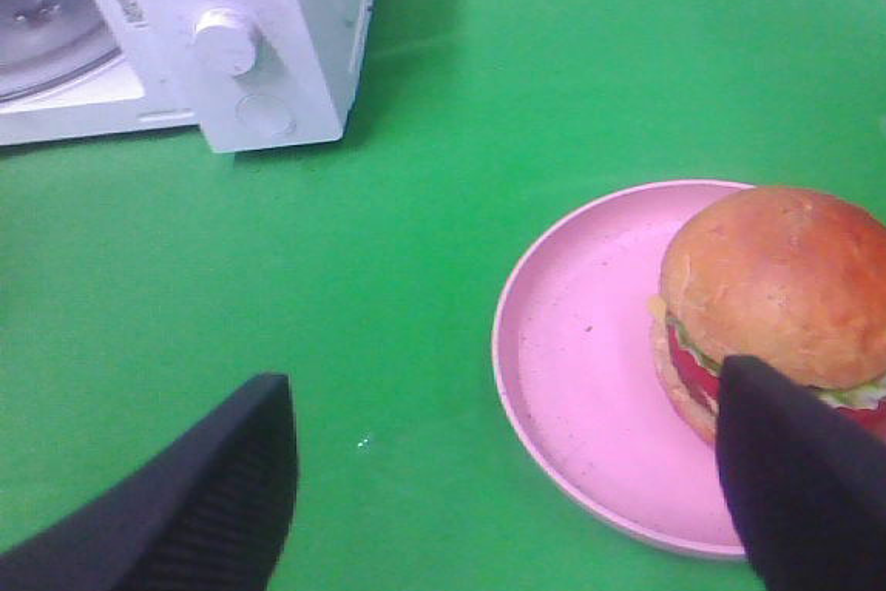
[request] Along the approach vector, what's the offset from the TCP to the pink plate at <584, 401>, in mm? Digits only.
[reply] 228
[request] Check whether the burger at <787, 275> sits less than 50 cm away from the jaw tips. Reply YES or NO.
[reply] YES
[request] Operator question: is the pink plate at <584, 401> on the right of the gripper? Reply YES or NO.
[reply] YES
